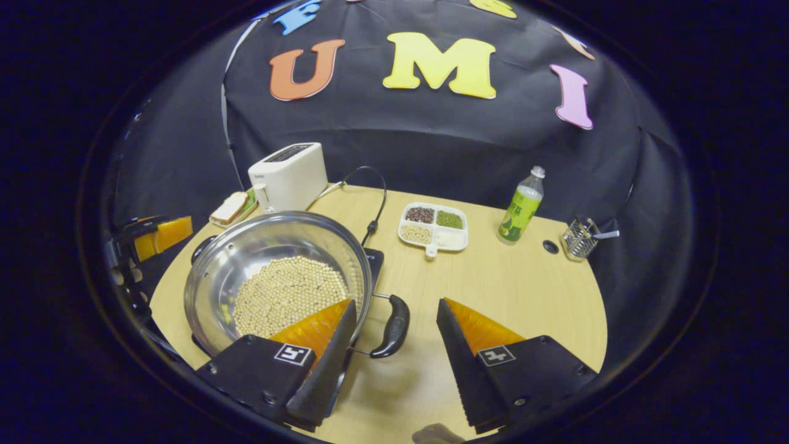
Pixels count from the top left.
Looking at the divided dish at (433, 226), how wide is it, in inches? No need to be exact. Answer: About 6 inches, judging by the image.
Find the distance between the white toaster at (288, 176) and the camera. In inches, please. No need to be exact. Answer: Estimated at 15 inches.
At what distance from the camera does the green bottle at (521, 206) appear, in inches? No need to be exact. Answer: Around 14 inches.
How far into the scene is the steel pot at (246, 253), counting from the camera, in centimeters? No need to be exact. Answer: 26 centimeters, roughly.
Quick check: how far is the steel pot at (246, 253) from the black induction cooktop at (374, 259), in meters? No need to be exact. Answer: Straight line: 0.22 meters.
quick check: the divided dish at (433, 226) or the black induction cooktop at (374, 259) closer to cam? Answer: Going with the black induction cooktop.
